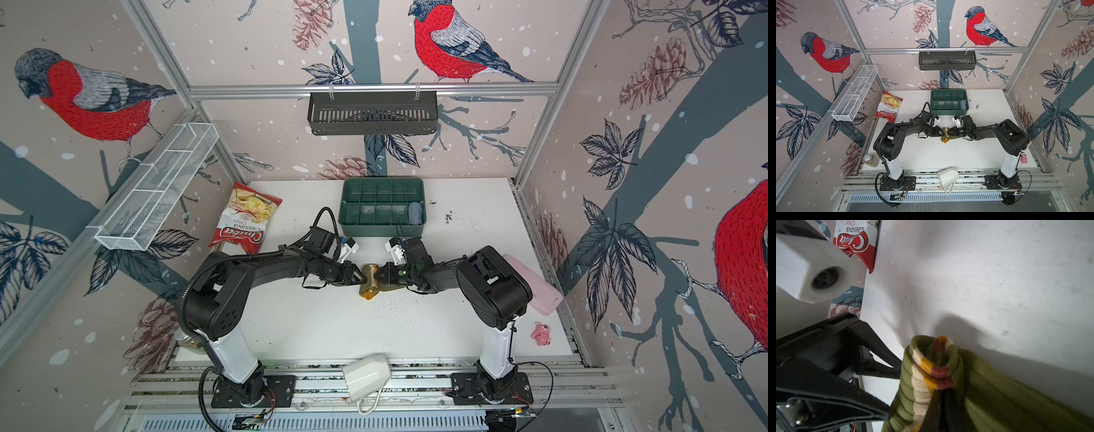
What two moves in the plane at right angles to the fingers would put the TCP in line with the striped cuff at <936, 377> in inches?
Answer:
0.2 inches left, then 0.9 inches up
